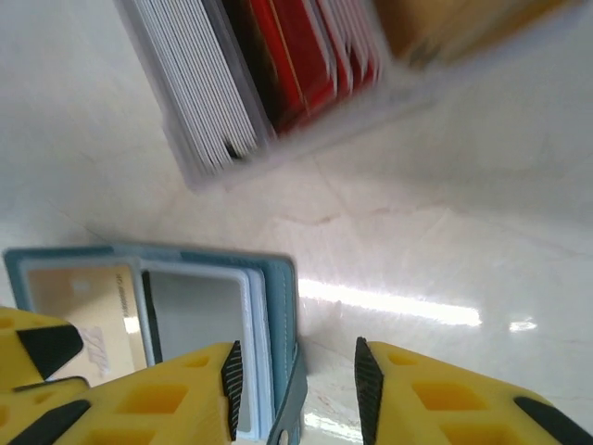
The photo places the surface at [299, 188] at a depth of 15.0 centimetres.
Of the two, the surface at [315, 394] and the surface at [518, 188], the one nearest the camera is the surface at [518, 188].
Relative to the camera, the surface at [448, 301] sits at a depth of 14.1 centimetres.
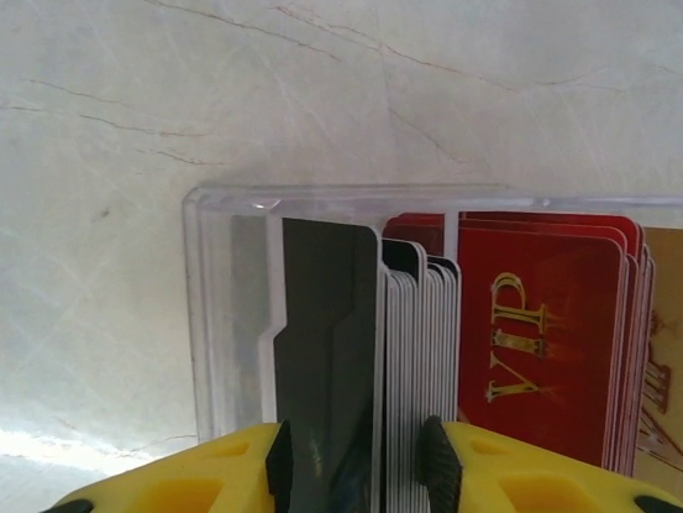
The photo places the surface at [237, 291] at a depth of 13.4 centimetres.
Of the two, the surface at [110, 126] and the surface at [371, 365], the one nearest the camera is the surface at [371, 365].
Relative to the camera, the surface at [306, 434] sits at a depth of 9.7 centimetres.
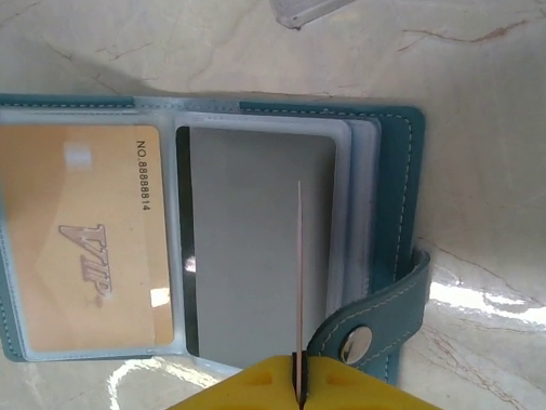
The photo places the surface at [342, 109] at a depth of 12.5 centimetres.
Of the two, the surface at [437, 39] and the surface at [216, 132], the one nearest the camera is the surface at [437, 39].
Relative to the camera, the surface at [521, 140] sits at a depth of 10.8 centimetres.
